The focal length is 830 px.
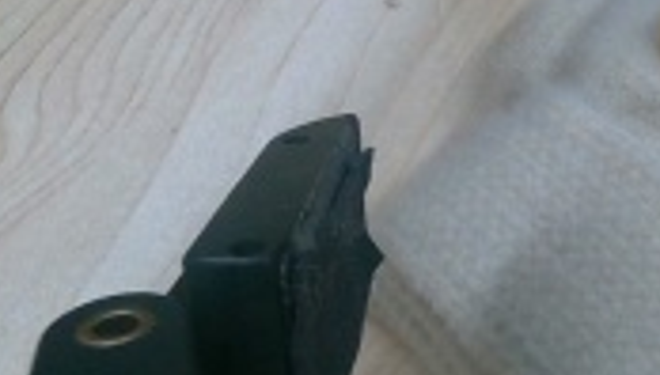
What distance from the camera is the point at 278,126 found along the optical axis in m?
0.200

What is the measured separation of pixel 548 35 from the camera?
0.561 ft

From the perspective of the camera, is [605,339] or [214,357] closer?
[214,357]

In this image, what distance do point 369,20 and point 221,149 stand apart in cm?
5.0

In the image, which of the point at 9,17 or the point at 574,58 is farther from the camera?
the point at 9,17

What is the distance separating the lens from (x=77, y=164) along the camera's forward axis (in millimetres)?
198

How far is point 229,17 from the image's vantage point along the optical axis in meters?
0.213

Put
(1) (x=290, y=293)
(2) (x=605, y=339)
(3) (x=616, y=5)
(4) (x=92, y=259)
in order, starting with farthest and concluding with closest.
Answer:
(4) (x=92, y=259)
(3) (x=616, y=5)
(2) (x=605, y=339)
(1) (x=290, y=293)

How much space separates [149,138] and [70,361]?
130 millimetres

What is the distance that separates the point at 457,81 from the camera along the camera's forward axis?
0.203 m

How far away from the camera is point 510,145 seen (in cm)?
16.0

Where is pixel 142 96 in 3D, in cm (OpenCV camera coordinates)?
(-4.2, -2.1, 20.5)

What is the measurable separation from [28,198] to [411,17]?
98mm

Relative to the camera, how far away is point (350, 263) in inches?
3.90

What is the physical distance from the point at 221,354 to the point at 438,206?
87mm

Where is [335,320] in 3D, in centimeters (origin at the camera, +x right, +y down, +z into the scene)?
(0.1, 1.5, 9.2)

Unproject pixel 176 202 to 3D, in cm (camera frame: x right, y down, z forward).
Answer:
(-3.3, 0.3, 19.3)

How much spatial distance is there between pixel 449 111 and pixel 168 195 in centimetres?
6.7

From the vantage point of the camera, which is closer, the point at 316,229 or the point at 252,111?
the point at 316,229

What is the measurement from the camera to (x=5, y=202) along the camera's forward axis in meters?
0.195

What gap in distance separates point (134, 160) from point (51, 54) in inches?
1.37

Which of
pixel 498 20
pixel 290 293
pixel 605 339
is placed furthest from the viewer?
pixel 498 20

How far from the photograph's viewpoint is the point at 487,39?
8.17 inches
